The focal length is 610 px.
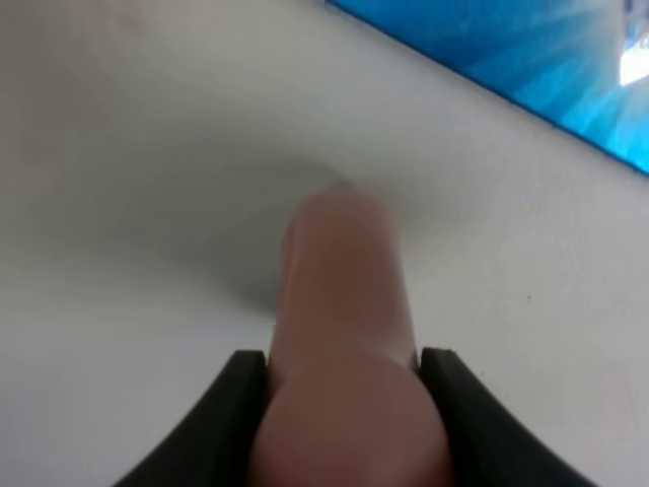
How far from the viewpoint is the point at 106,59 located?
166 mm

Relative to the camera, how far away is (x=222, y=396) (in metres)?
0.10

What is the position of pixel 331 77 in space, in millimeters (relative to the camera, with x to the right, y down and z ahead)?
(2, -45, 162)

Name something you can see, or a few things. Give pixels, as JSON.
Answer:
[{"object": "toothpaste box", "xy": [507, 60]}, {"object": "tube", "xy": [345, 303]}]

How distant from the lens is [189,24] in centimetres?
16.0

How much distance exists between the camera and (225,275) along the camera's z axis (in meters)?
0.19

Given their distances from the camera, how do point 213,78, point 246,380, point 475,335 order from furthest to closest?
point 475,335 > point 213,78 > point 246,380

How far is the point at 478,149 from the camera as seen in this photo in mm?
166

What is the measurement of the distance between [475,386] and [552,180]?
80 millimetres

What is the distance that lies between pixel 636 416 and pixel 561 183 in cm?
8.1

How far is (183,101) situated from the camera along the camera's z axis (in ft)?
0.55

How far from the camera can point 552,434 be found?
0.286ft

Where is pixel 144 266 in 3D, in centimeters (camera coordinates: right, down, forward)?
(-5.5, 0.6, 19.0)

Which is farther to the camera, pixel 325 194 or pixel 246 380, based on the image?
pixel 325 194

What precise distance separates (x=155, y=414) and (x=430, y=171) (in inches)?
4.88

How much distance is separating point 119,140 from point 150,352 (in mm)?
70

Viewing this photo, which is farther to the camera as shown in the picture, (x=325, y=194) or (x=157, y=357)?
(x=157, y=357)

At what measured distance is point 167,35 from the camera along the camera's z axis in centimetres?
16.1
